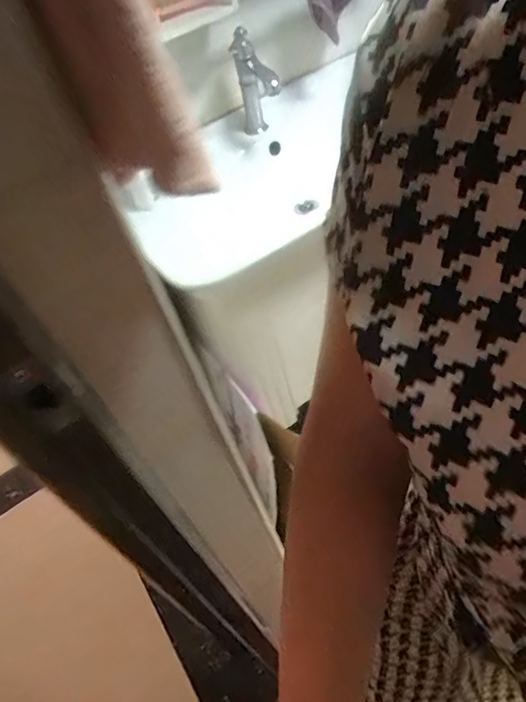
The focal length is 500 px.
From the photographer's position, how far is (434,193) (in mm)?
192

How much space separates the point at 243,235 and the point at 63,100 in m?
0.759

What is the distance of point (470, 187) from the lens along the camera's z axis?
184 mm

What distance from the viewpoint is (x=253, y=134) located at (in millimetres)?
1030

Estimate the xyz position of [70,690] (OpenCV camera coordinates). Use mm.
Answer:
(-461, 814, 1194)

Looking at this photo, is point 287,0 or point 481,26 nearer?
point 481,26

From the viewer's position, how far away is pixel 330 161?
3.653 ft

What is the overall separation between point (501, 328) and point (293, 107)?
1.003 metres

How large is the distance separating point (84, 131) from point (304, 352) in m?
0.743

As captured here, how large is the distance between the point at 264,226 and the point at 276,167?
126 mm

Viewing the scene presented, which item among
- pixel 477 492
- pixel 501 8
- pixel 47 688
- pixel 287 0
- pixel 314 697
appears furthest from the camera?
pixel 47 688

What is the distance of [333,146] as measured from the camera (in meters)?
1.112

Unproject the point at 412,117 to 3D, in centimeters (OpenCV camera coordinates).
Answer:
(5.6, -8.8, 18.6)

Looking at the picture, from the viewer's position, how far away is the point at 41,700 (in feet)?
3.845

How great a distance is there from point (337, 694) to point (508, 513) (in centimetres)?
19.6

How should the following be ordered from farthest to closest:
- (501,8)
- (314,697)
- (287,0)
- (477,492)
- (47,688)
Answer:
(47,688)
(287,0)
(314,697)
(477,492)
(501,8)

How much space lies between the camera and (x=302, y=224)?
3.636 feet

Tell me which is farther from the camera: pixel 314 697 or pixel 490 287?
pixel 314 697

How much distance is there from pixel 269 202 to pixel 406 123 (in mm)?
907

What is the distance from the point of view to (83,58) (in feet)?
1.013

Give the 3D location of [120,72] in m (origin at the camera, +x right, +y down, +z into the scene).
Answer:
(-0.102, -0.200, 0.357)

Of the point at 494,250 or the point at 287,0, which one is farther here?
the point at 287,0

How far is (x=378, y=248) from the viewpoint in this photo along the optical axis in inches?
8.08
